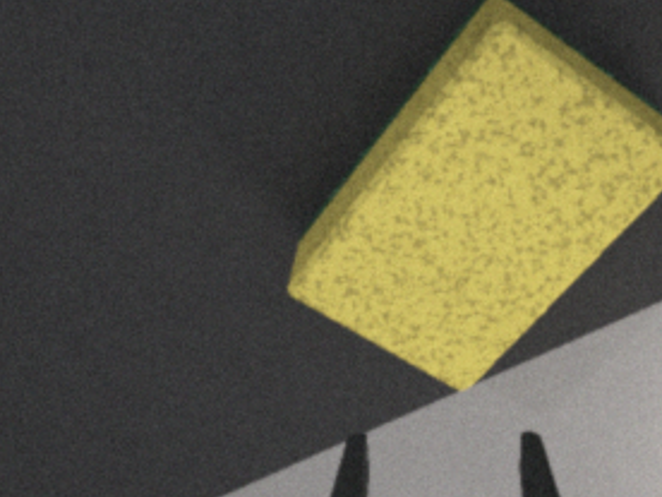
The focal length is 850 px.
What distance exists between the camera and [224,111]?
10.09 inches

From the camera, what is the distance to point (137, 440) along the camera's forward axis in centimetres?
33.3

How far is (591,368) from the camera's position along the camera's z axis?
0.970 ft

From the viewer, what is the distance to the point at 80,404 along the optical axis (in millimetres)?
325

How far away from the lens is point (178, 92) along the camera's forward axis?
0.834 ft

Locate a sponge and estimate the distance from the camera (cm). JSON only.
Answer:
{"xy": [483, 195], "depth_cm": 22.6}
